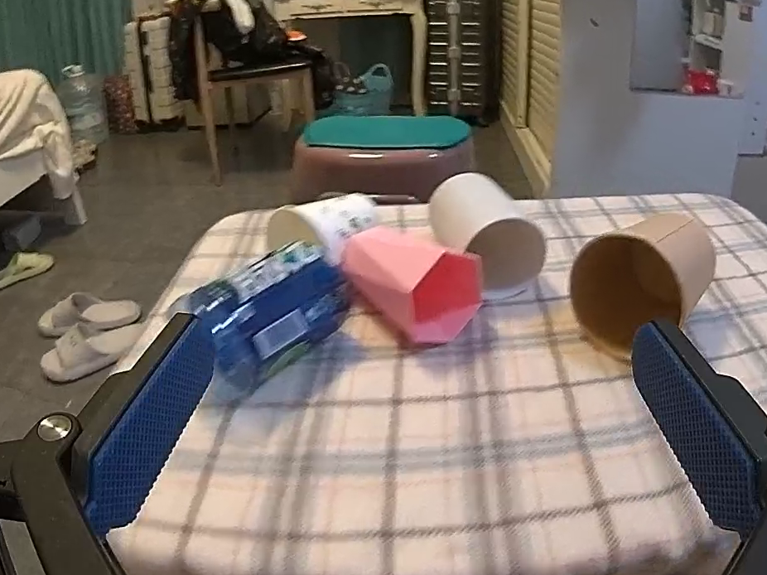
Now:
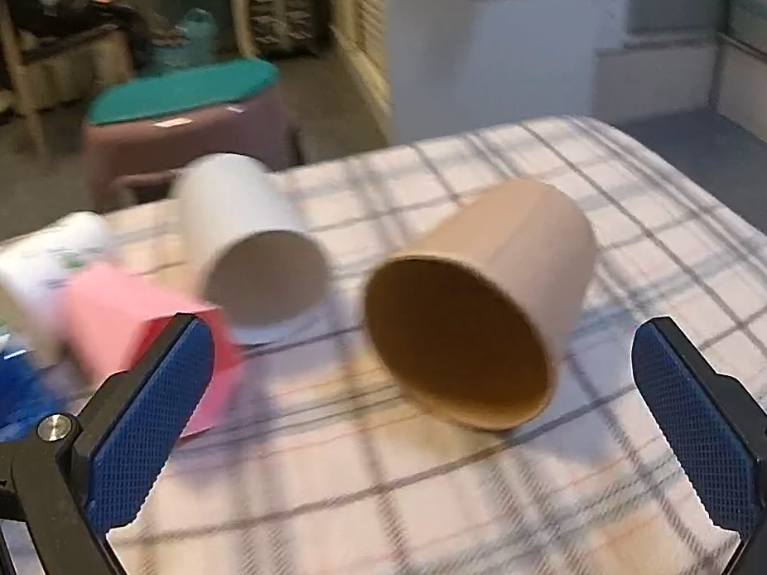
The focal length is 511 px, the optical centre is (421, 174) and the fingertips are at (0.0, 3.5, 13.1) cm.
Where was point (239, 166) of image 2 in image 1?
[482, 181]
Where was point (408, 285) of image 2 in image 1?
[608, 253]
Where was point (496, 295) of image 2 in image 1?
[665, 264]
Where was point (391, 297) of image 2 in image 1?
[590, 268]
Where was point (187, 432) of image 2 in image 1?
[436, 341]
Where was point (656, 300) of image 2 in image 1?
[751, 312]
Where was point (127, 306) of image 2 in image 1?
[425, 246]
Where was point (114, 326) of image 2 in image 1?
[414, 257]
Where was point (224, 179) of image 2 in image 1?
[472, 186]
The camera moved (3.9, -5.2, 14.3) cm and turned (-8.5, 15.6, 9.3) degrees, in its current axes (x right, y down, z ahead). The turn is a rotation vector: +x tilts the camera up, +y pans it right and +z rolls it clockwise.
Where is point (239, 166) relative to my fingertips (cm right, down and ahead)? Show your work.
In image 1: (482, 181)
Lens distortion: too large to triangulate
Estimated depth ~ 28.2 cm
Right of the camera ~ -10.5 cm
Down from the camera ~ -0.5 cm
Offset = (right, down, depth) - fingertips = (-10.5, -0.5, 28.2) - (0.0, 3.5, 13.1) = (-10.5, -4.0, 15.1) cm
Would the fingertips close on that exact spot? no
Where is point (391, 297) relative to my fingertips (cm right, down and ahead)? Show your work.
In image 1: (590, 268)
Lens distortion: small
Corrected for the turn = (590, 268) rotated by (8.5, -15.6, -9.3) degrees = (450, 173)
Shift in y = 173 - 297 = -124 px
Pixels from centre = 173 - 174 = -1 px
Depth = (focal length * move down - pixels from centre * move ahead) / shift = (511 * (-5.2) - (-1) * 14.3) / (-124) = (-2657.2 - (-14.3)) / (-124) = -2642.9 / (-124) = 21.3 cm
Right of the camera = (x - centre x) * depth / focal length = (391 - 421) * 21.3 / 511 = -1.3 cm
Down from the camera = (y - centre y) * depth / focal length = (297 - 174) * 21.3 / 511 = 5.1 cm
Offset = (right, down, depth) - fingertips = (-1.3, 5.1, 21.3) - (0.0, 3.5, 13.1) = (-1.3, 1.6, 8.2) cm
Would the fingertips close on that exact spot? no
